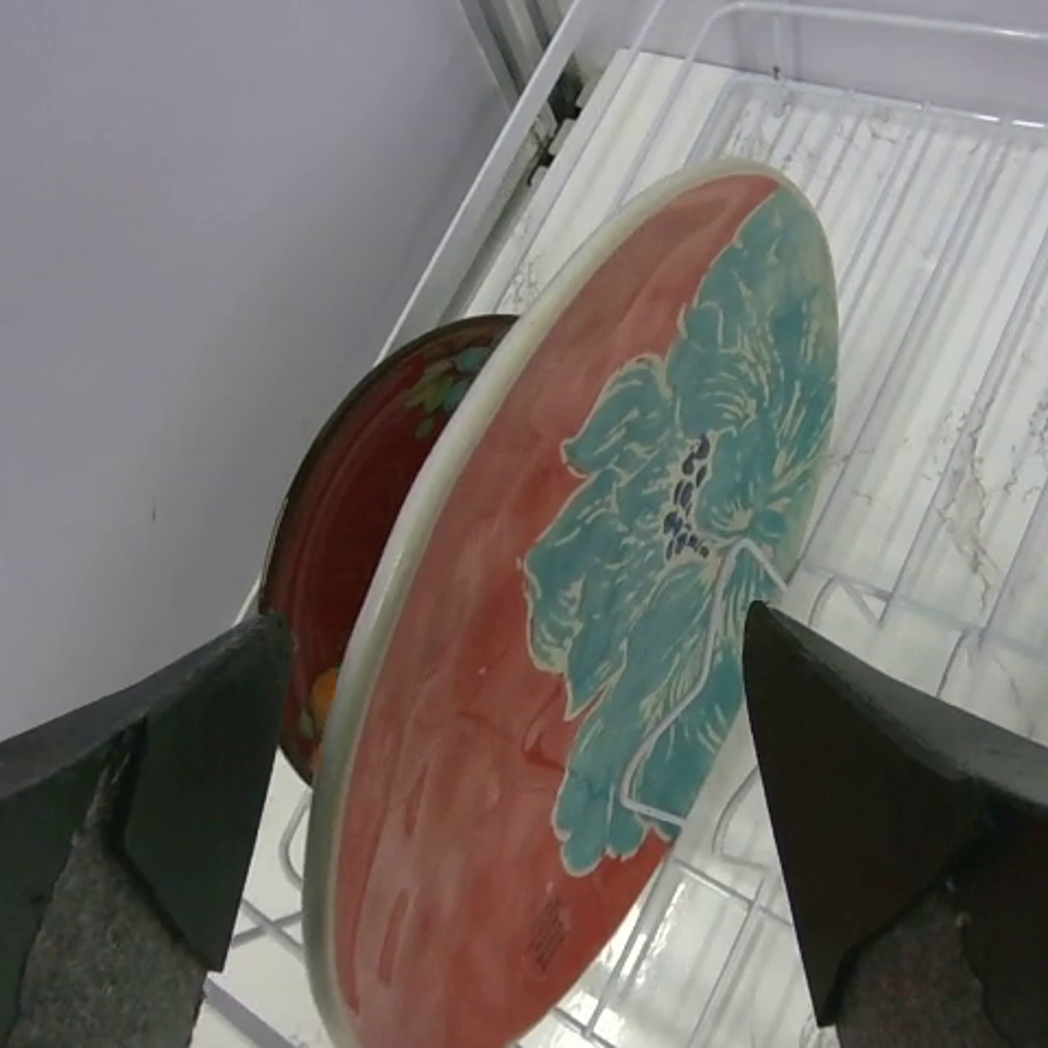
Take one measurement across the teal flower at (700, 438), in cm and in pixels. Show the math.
Physical size ≈ 17.6 cm
Endpoints: (562, 855), (784, 190)
Size in the image = √((784 − 562)² + (855 − 190)²) = 701 px
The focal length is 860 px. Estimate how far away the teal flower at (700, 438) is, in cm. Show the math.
Distance = focal length × physical size ÷ size in the image = 860 × 17.6 ÷ 701 = 21.6 cm
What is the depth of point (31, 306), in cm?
28.5
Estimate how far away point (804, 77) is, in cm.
37.0
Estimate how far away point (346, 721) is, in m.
0.118
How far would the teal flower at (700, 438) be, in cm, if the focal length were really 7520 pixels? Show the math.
Distance = focal length × physical size ÷ size in the image = 7520 × 17.6 ÷ 701 = 188.8 cm
